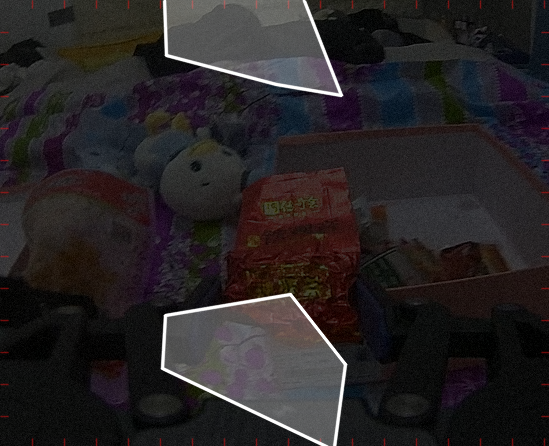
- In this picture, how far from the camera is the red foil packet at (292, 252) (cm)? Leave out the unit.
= 14.4
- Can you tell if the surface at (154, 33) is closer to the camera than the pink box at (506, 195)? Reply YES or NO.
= NO.
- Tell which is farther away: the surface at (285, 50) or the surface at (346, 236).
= surface at (285, 50)
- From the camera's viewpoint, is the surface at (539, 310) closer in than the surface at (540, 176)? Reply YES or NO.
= YES.
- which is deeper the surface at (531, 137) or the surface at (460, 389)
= surface at (531, 137)
